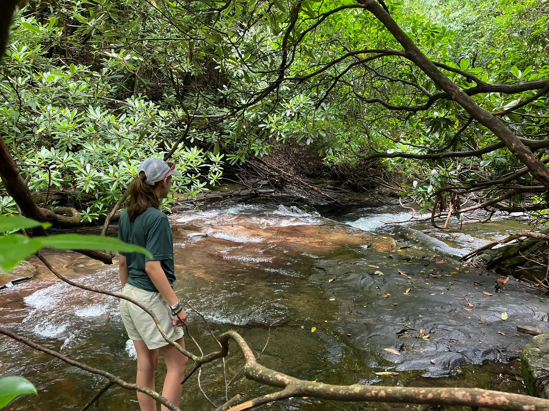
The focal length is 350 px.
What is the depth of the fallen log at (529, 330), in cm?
386.1
